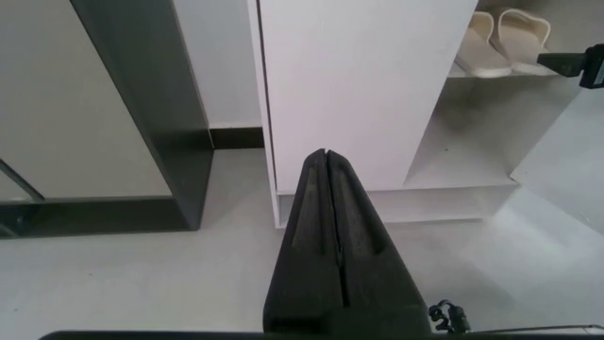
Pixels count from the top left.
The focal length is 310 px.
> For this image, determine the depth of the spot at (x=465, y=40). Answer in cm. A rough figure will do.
46
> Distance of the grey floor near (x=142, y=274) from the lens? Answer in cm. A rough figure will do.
57
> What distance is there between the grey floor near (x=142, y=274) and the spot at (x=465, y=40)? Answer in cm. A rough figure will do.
68
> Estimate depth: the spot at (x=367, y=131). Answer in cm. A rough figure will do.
43
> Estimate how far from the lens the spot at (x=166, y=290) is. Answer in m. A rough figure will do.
0.55
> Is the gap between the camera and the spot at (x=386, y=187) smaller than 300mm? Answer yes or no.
no
